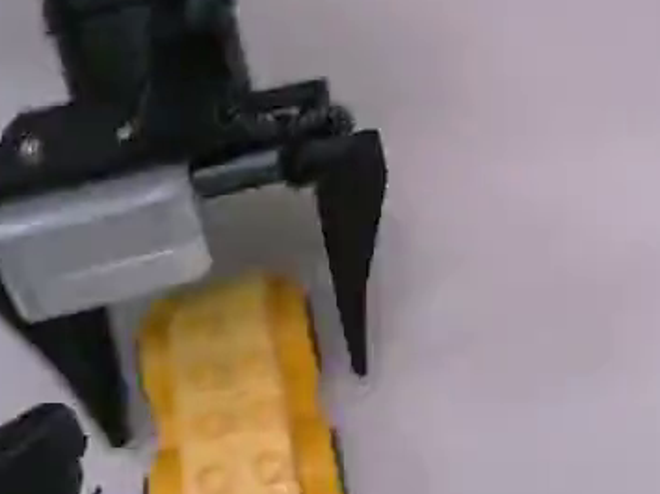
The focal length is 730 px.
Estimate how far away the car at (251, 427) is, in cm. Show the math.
True size ≈ 5.2 cm
Endpoints: (157, 445), (327, 413)
Size in the image = √((327 − 157)² + (445 − 413)²) = 173 px
Depth = focal length × true size / size in the image = 730 × 5.2 / 173 = 21.9 cm
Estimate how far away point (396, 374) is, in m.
0.27
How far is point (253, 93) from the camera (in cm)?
21.7
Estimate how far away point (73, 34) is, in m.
0.20
